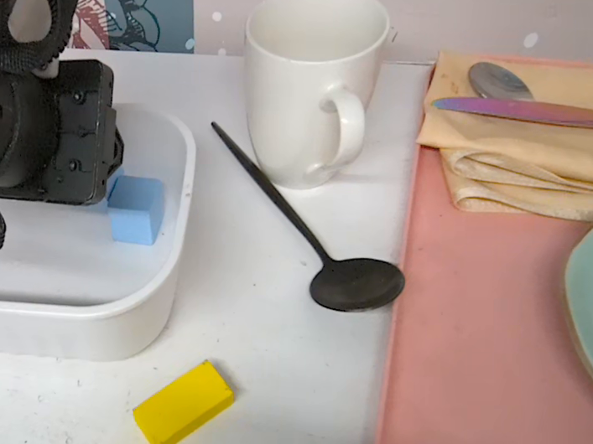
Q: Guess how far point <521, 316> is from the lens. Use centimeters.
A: Approximately 36.5 cm.
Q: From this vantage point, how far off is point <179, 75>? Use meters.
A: Approximately 0.512 m.
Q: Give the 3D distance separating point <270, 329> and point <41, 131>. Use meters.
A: roughly 0.170 m
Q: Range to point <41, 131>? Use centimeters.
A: 25.2 cm from the camera.
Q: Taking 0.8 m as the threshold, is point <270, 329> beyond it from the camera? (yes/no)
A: No.
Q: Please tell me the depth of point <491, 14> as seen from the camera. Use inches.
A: The camera is 21.4 in from point <491, 14>.
